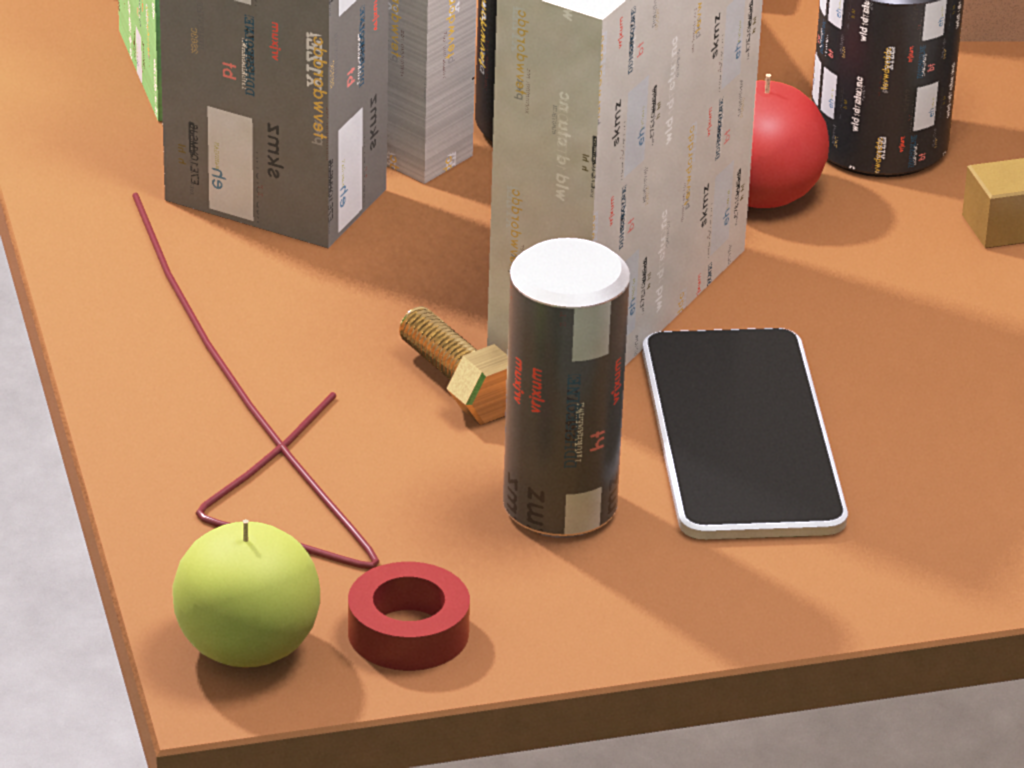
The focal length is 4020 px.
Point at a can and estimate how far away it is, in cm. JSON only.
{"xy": [565, 386], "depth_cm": 178.7}
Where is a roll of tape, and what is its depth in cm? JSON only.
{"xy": [408, 636], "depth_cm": 174.7}
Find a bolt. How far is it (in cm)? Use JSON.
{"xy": [460, 364], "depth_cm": 190.3}
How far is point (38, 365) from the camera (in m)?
1.980
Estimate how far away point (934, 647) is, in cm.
178.6
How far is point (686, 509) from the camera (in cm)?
184.7
